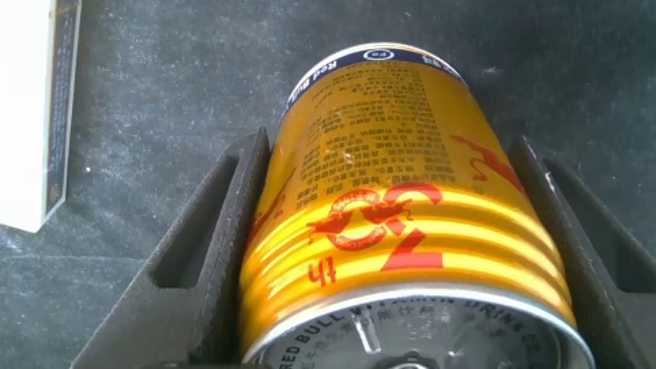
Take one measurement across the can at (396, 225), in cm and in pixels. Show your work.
Real size ≈ 5.8 cm
Edges: (253, 225), (540, 225)
Size in pixels = 540 − 253 = 287 px
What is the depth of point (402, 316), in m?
0.074
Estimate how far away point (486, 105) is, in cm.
13.9
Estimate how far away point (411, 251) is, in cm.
7.3
